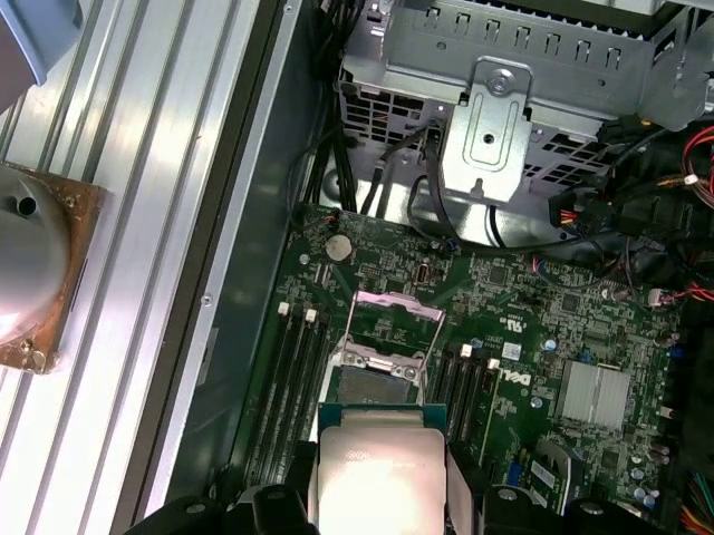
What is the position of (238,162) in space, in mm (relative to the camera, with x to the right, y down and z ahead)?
(-52, -49, 194)

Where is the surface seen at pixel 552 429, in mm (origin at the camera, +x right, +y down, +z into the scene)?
(145, 116, 324)

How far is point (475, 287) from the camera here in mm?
337

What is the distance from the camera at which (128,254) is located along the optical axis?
0.365 metres

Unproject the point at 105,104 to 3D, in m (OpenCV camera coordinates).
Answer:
(-0.218, -0.146, 0.378)

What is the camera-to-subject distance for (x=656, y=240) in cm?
29.0

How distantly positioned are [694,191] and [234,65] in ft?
1.155

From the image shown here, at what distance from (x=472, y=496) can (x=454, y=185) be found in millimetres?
188

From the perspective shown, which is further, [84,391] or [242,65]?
[84,391]

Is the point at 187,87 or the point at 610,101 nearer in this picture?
the point at 610,101

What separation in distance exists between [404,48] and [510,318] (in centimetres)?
20.4

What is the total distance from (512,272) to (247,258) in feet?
0.658

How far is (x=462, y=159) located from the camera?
262 millimetres

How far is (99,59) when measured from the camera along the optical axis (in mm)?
382

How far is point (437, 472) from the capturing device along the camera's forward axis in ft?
0.472

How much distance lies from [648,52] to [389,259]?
0.209m

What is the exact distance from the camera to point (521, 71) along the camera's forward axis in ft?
0.872

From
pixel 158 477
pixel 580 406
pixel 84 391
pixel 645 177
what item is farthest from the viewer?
pixel 84 391

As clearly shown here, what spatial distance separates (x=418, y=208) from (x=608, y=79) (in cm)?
15.3

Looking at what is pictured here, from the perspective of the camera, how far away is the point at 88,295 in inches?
14.24

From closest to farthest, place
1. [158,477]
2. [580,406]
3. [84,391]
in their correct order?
[158,477] < [580,406] < [84,391]

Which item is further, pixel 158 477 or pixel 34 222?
pixel 34 222

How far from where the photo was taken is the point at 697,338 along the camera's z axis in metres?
0.320
